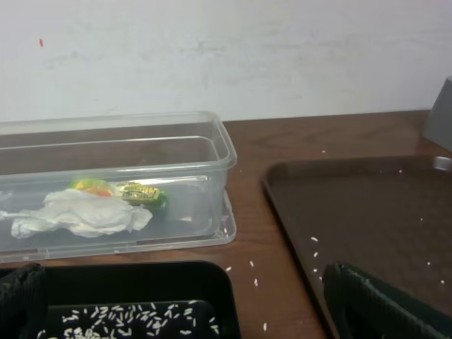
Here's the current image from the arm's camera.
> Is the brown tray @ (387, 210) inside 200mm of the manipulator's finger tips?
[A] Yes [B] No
[B]
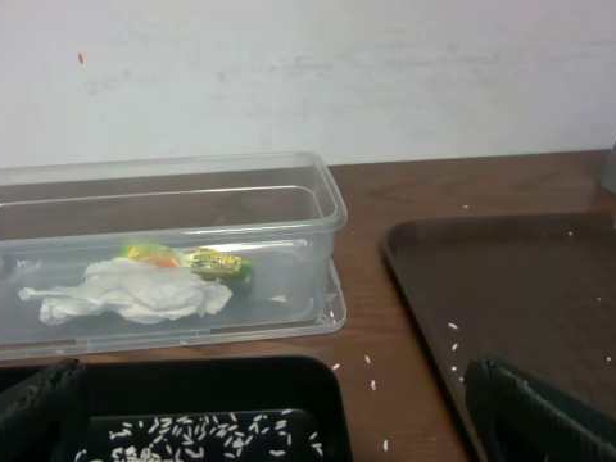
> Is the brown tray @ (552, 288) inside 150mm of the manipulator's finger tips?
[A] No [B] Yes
[A]
